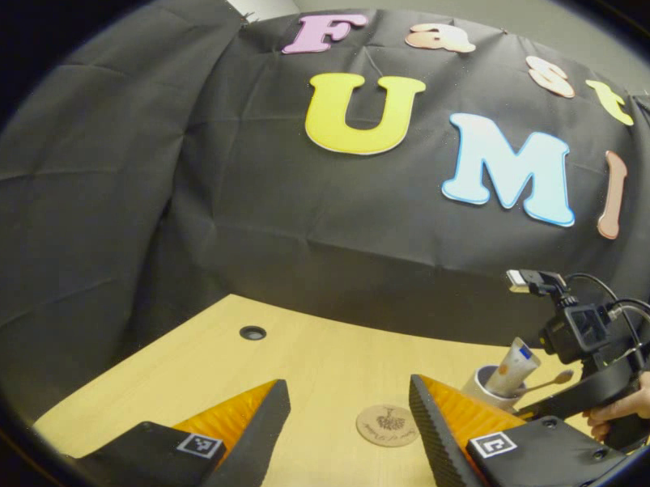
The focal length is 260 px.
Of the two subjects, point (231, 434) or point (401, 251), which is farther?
point (401, 251)

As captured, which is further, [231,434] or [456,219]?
[456,219]

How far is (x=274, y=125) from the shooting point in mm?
751

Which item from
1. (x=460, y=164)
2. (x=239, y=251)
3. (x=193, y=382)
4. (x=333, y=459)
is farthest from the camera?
(x=239, y=251)

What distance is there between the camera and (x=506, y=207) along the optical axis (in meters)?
0.587

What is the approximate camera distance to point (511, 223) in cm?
58.8

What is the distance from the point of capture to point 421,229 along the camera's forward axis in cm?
64.6

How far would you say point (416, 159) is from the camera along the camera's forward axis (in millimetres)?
654

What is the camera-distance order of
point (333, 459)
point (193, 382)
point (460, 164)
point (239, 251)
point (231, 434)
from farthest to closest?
point (239, 251) → point (460, 164) → point (193, 382) → point (333, 459) → point (231, 434)

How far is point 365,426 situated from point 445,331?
1.421 feet

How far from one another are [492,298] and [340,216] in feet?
1.639

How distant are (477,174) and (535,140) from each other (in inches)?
11.20

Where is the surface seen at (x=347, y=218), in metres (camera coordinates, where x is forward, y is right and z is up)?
(0.692, 0.060, 0.076)

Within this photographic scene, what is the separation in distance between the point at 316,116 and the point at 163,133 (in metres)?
0.593

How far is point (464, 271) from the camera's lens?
61.6 cm

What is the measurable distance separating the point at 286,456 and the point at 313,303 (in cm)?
50.4

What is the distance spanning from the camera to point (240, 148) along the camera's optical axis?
0.776 meters

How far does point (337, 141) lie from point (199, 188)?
0.493 meters

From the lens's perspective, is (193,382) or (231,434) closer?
(231,434)

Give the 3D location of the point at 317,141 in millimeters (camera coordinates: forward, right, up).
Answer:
(720, -27, 344)

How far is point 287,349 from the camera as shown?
509 mm

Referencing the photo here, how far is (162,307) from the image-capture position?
33.51 inches

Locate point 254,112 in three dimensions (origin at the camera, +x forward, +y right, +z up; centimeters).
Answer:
(77.1, -25.1, 51.9)
